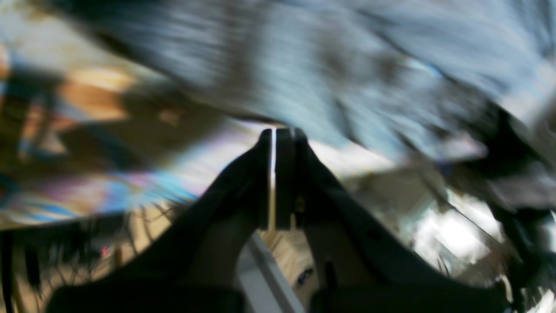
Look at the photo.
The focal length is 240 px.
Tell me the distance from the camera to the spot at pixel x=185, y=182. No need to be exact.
130 mm
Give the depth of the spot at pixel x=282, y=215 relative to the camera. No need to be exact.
96 mm
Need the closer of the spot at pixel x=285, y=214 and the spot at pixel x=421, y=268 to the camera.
the spot at pixel x=421, y=268
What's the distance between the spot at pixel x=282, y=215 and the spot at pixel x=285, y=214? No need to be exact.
1 mm
